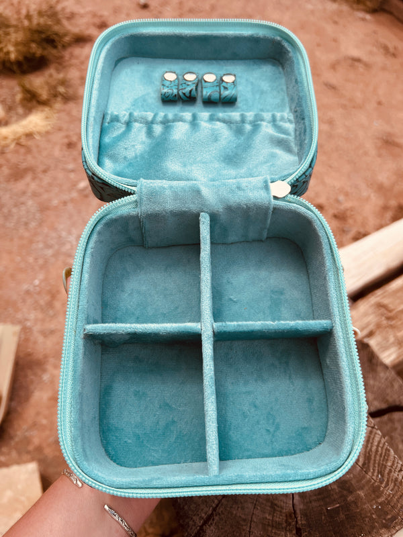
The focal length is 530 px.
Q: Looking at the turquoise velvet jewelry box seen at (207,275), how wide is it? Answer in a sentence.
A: My estimate is 4 in.
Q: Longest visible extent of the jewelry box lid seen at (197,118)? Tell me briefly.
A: 4 in or so.
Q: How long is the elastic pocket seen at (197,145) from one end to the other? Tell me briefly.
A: 3 in or so.
